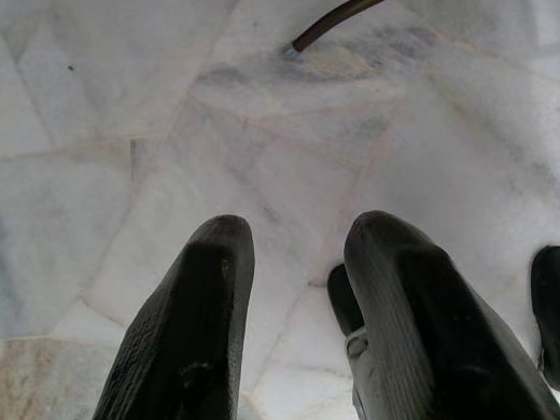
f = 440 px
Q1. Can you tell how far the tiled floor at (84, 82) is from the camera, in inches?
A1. 31.7 inches

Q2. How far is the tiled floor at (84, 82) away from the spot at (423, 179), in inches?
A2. 24.8 inches

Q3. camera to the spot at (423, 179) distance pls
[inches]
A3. 26.8 inches

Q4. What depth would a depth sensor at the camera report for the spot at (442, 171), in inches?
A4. 26.7 inches

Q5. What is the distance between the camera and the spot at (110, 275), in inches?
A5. 29.4 inches

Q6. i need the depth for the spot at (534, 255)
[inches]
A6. 25.3 inches

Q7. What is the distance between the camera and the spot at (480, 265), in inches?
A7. 25.7 inches

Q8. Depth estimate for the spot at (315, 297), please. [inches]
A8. 26.9 inches

